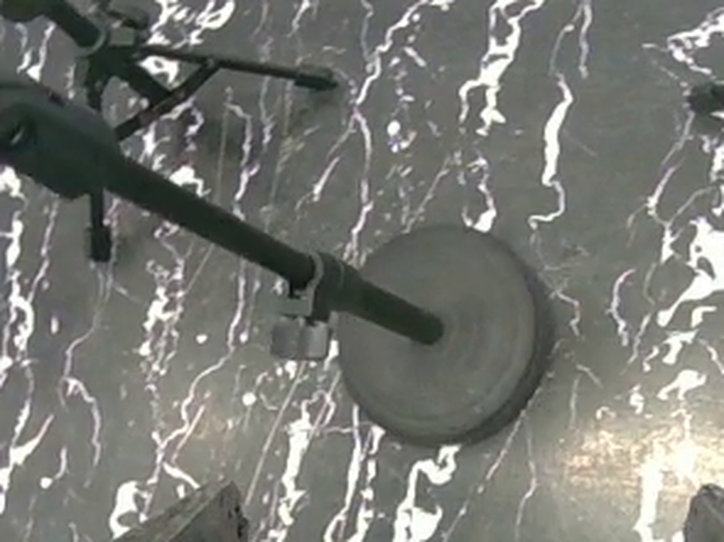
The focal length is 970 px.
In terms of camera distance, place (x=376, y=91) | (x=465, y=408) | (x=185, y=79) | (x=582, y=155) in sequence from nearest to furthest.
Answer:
(x=465, y=408) → (x=582, y=155) → (x=376, y=91) → (x=185, y=79)

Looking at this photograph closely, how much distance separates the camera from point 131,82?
0.580 meters

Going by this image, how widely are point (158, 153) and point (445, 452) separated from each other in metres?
0.266

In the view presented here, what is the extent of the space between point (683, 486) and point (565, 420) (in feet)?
0.219

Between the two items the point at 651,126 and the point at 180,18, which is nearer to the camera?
the point at 651,126

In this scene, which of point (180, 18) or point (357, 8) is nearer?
point (357, 8)

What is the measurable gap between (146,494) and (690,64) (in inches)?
14.99

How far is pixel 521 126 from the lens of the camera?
0.534 m

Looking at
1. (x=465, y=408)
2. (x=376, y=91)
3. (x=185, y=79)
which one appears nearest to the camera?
(x=465, y=408)

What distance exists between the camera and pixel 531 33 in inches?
21.63

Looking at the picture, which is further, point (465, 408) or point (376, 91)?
point (376, 91)

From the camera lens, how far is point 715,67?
19.84 inches

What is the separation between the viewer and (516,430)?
48.2 cm

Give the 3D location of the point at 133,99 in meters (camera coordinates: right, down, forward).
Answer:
(-0.141, -0.106, 0.637)

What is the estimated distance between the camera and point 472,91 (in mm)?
552

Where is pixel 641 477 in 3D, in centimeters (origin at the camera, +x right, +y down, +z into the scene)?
(13.7, 10.0, 45.2)

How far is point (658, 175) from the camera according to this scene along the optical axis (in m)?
0.497

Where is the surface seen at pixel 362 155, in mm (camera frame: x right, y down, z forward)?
(2, -65, 565)

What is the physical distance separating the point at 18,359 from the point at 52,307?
0.038 meters

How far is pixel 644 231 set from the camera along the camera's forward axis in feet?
1.607

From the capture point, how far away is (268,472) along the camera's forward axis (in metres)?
0.525

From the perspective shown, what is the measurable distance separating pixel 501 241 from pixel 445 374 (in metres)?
0.081

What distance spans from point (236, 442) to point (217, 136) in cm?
18.9
